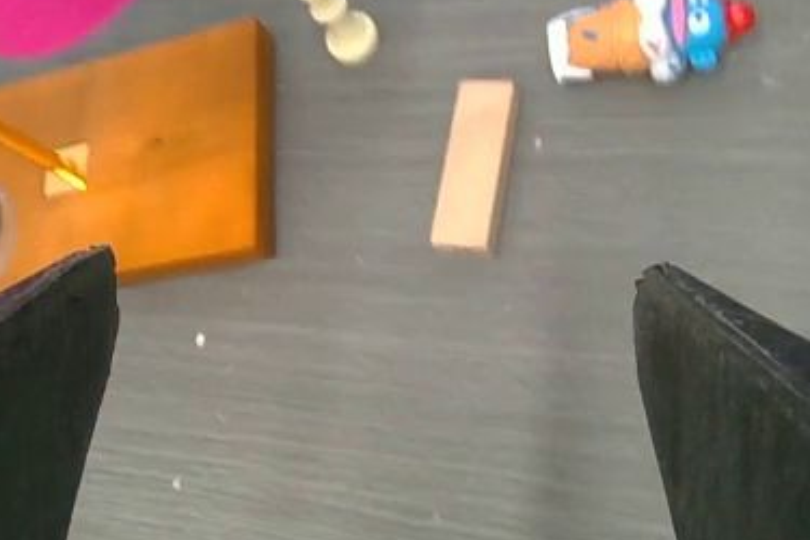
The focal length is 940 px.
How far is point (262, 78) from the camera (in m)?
0.447
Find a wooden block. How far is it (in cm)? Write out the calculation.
Pixel: (471, 189)
Edge pixels: (460, 250), (493, 80)
Apparent size = √((493 − 460)² + (250 − 80)²) = 173 px
Actual size ≈ 7.6 cm
Distance = focal length × actual size / apparent size = 940 × 7.6 / 173 = 41.3 cm
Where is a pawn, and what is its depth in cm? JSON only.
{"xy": [351, 33], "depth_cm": 44.2}
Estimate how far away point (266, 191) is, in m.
0.428
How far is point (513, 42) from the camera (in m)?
0.422
